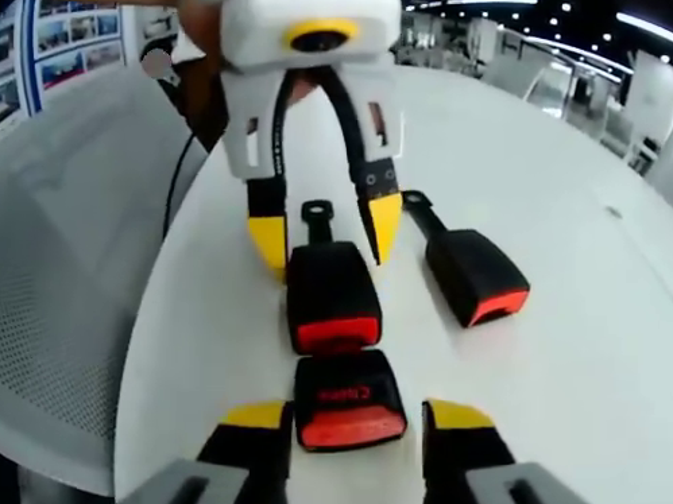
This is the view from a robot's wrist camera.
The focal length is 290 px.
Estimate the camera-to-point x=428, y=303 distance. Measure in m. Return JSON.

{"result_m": 0.180}

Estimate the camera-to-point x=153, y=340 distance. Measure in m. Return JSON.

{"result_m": 0.159}

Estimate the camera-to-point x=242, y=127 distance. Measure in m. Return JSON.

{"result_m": 0.136}

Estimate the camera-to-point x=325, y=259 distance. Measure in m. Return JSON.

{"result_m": 0.171}

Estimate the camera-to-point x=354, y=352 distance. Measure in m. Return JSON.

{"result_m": 0.134}

